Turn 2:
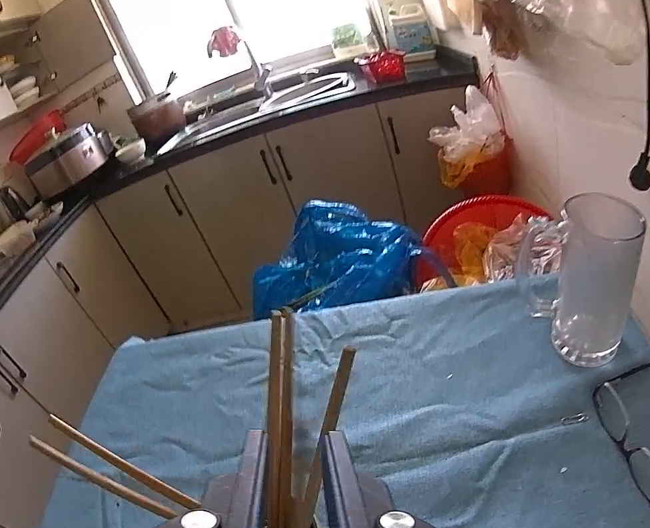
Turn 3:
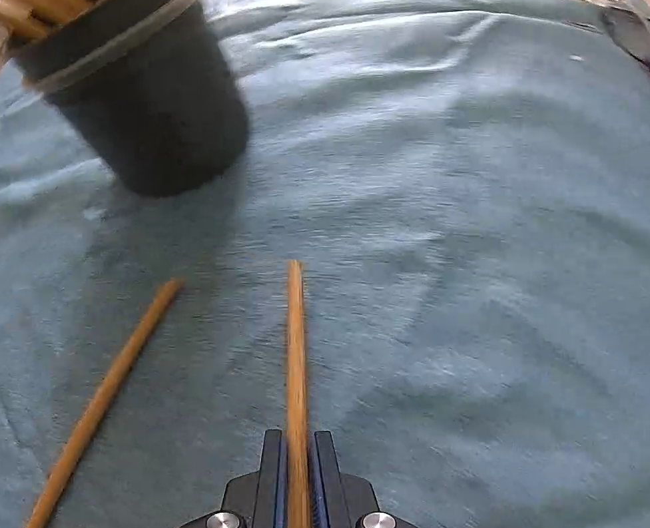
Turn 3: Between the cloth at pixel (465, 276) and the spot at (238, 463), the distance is 0.1 m.
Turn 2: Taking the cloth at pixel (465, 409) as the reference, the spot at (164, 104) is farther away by 1.2 m.
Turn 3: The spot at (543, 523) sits 0.1 m from the camera.
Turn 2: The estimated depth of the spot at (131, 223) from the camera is 1.5 m.
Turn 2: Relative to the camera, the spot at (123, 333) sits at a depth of 1.4 m.
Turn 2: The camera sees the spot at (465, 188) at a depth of 1.1 m.
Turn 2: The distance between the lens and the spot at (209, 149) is 1.3 m.
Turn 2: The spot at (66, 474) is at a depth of 0.4 m.
